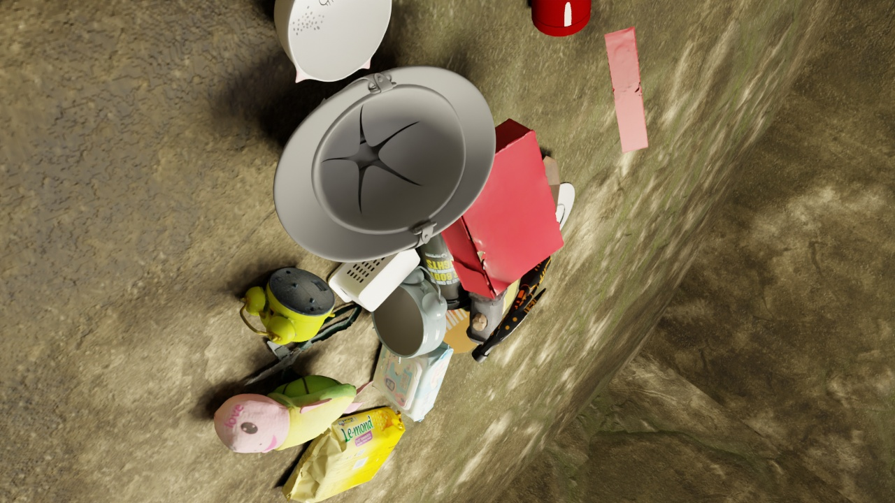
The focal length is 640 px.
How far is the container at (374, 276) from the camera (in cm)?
89.2
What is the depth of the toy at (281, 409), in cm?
89.4
